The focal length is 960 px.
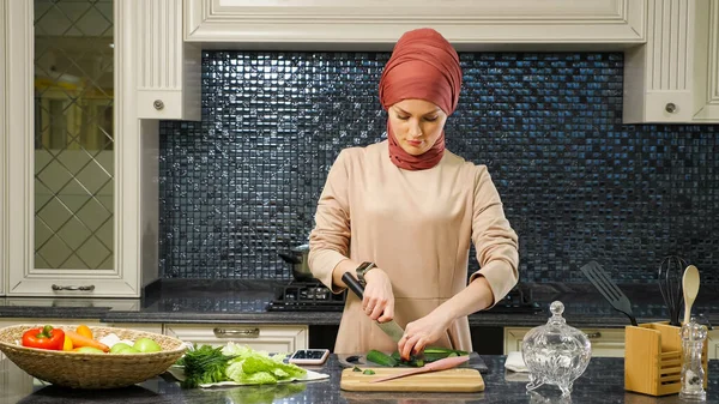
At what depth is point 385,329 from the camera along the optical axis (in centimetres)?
223

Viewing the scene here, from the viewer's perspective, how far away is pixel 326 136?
398 centimetres

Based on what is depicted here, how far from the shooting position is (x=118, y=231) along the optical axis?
11.9ft

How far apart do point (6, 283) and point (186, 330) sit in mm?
794

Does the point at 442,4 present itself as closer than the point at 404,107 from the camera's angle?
No

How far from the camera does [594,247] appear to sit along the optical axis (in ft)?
13.0

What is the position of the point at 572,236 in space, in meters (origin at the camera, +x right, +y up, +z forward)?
(0.88, -0.14, 3.96)

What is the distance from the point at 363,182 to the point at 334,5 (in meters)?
1.21

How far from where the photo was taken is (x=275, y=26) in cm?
355

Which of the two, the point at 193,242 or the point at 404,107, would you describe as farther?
the point at 193,242

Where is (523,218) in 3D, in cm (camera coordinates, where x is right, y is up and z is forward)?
(68, -7, 396)

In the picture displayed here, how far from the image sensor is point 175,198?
400 cm

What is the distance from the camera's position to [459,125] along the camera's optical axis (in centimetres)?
395

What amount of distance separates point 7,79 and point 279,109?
41.8 inches

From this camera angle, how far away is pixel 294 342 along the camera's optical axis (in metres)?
3.36

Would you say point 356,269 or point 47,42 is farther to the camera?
point 47,42

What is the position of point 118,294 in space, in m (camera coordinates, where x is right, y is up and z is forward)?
(-0.91, -0.35, 3.62)

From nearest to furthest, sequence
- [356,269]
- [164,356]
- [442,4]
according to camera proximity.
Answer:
1. [164,356]
2. [356,269]
3. [442,4]

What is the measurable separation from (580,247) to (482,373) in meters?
1.94

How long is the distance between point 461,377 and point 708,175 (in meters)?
2.35

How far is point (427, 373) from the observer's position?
2.04 meters

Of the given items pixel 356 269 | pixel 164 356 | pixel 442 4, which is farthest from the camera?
pixel 442 4

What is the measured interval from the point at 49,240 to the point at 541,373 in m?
2.30
